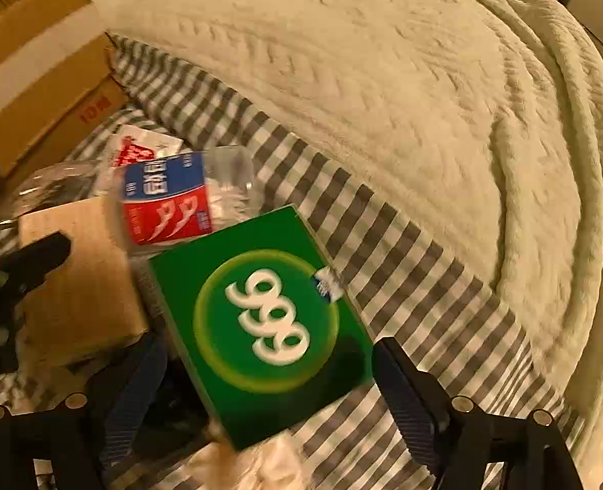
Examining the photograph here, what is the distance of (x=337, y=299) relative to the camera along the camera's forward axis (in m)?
0.143

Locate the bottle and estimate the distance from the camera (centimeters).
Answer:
(179, 197), 18.3 centimeters

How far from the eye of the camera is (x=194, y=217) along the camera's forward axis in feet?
0.610

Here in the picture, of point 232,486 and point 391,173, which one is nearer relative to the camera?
point 232,486

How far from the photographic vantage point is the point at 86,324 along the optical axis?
0.509 ft

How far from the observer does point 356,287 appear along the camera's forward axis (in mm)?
205

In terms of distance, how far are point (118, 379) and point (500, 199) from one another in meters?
0.275

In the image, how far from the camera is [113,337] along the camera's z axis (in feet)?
0.522

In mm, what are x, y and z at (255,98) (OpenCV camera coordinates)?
(-35, -119, 233)

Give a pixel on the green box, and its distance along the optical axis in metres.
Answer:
(264, 320), 0.133 metres

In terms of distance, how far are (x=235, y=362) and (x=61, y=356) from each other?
12.2cm

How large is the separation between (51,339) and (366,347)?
0.185 meters

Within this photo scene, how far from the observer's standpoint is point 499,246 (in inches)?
8.43

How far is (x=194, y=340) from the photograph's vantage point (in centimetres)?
12.3

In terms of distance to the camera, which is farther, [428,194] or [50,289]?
[428,194]

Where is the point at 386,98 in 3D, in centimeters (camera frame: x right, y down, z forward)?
(7.4, -12.2, 23.8)

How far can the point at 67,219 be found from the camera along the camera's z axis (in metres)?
0.172

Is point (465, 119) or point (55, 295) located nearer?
point (55, 295)

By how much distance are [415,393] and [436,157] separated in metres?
0.199
